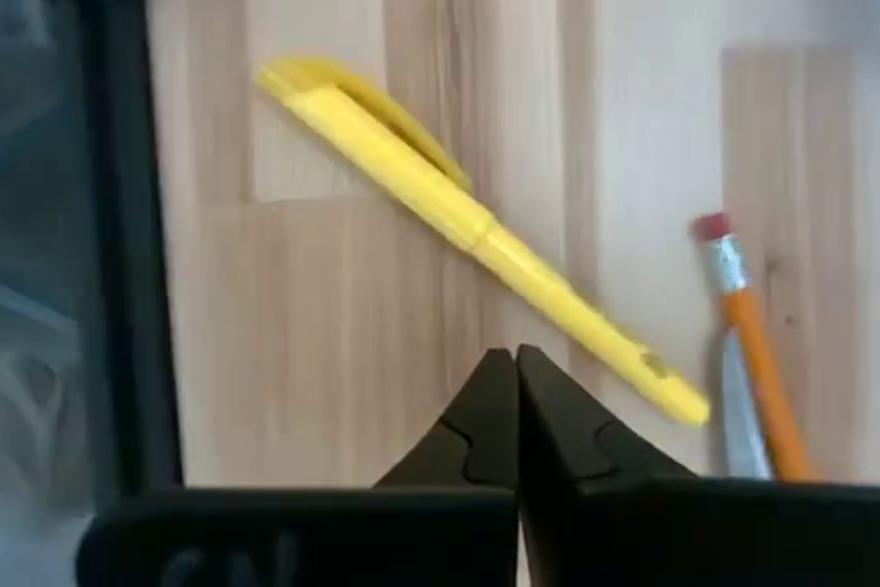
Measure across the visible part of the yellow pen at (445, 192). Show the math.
True size ≈ 13.1 cm
Edge pixels: (286, 59), (709, 411)
Apparent size = √((709 − 286)² + (411 − 59)²) = 550 px
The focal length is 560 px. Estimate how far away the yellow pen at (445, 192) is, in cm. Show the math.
Distance from the camera = focal length × true size ÷ apparent size = 560 × 13.1 ÷ 550 = 13.3 cm
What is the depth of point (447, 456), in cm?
6.4
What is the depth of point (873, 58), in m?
0.146
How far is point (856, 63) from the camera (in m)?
0.145
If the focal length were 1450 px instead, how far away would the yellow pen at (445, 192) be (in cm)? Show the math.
Distance from the camera = focal length × true size ÷ apparent size = 1450 × 13.1 ÷ 550 = 34.5 cm
